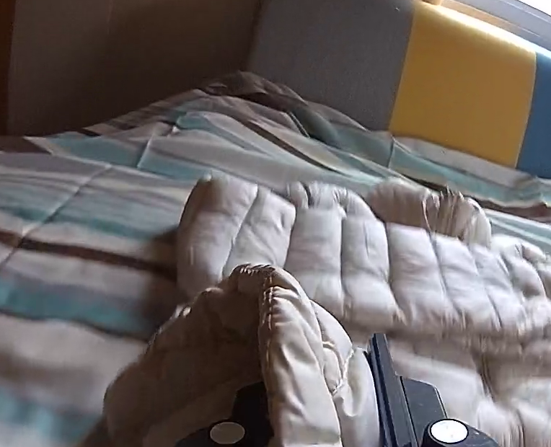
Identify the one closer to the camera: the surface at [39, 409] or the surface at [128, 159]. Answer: The surface at [39, 409]
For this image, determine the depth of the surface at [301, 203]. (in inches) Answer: 17.9 in
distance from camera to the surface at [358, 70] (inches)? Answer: 39.4 in
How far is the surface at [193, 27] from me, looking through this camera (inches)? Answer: 49.9 in
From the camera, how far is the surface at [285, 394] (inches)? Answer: 3.1 in
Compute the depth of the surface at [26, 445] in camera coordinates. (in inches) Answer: 7.9 in
